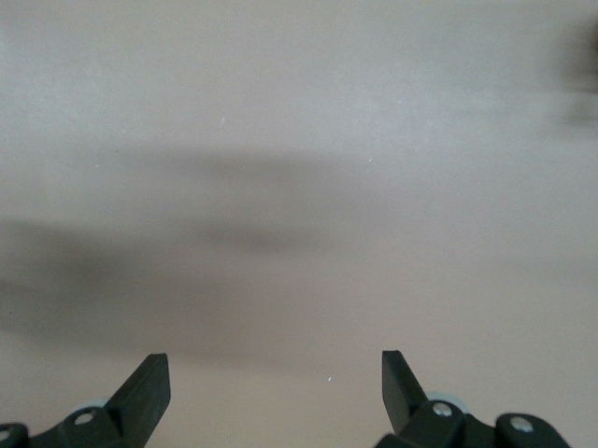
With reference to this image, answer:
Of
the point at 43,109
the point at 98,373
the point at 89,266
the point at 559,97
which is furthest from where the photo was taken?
the point at 98,373

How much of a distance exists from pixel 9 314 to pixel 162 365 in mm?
578

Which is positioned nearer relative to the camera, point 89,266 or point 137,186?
point 137,186

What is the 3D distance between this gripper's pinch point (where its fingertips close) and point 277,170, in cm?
33.1

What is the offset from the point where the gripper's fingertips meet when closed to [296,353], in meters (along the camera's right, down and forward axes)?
(0.004, 0.129, 0.369)

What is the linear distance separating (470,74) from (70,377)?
0.727 meters

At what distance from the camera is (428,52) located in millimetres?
419

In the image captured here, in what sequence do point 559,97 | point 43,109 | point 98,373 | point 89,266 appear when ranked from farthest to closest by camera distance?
point 98,373, point 89,266, point 43,109, point 559,97

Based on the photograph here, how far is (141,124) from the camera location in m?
0.466

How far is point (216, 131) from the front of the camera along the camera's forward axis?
461 millimetres

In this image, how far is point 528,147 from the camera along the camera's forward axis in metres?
0.436

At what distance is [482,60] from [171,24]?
371 millimetres

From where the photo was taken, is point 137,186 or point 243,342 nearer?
point 137,186

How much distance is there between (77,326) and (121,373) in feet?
0.331

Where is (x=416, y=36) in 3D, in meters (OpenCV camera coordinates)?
(0.133, -0.219, 0.416)

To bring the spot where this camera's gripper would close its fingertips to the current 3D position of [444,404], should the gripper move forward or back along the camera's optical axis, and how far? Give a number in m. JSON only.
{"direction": "back", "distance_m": 0.058}

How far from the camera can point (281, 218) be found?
1.584ft

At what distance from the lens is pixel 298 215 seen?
48.0 centimetres

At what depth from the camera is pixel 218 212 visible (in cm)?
48.8

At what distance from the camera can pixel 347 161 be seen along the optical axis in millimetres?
458

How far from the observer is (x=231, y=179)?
18.71 inches

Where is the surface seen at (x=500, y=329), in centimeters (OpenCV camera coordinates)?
(27.6, 14.4, 49.8)

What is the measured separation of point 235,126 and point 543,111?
37.1cm

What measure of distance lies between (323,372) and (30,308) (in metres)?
0.459

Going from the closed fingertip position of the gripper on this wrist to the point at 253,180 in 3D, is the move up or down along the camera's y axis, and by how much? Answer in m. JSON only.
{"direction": "up", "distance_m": 0.118}

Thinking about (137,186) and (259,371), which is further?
(259,371)

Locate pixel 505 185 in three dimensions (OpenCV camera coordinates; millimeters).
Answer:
(256, -50, 449)
